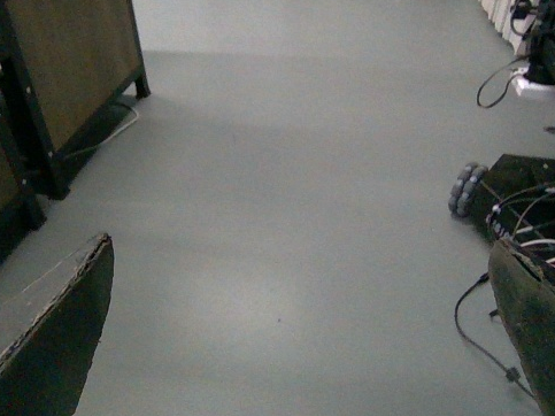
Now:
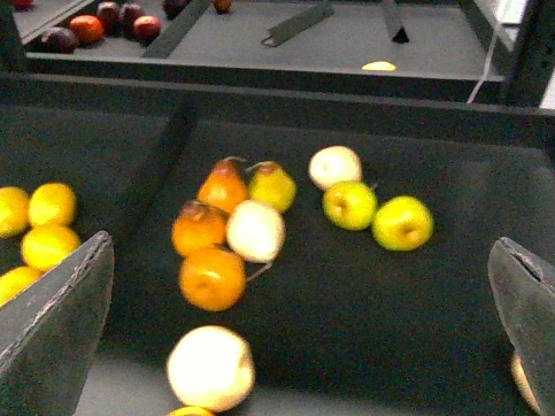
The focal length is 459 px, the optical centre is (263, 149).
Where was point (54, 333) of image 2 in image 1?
on the gripper
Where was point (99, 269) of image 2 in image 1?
on the gripper
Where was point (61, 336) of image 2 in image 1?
on the gripper
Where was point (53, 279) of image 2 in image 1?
on the gripper
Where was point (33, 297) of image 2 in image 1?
on the gripper
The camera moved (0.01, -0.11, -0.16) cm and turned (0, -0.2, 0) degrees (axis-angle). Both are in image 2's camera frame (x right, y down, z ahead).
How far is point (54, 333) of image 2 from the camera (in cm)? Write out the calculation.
Match in image 1: it moves with the camera, so can't triangulate
Depth ~ 7.5 cm
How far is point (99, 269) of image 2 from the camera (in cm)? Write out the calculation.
Match in image 1: it moves with the camera, so can't triangulate
Depth ~ 8.9 cm
